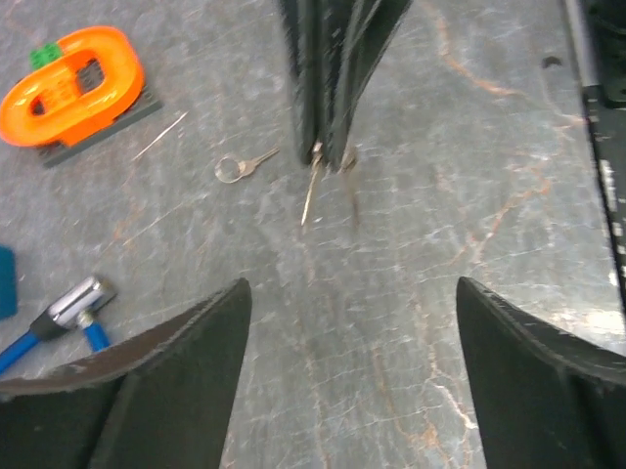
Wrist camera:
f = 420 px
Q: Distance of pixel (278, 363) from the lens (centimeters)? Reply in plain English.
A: From the lens, pixel (278, 363) is about 31.2 cm away.
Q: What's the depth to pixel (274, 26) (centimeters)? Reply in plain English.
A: From the viewpoint of this photo, pixel (274, 26) is 45.9 cm away.
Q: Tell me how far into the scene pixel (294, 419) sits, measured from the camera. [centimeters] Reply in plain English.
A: The estimated depth of pixel (294, 419) from the camera is 29.3 cm.
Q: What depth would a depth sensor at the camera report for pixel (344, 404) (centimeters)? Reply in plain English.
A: The z-distance from the camera to pixel (344, 404) is 29.0 cm.
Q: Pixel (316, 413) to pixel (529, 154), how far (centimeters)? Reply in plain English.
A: The distance from pixel (316, 413) to pixel (529, 154) is 26.3 cm.
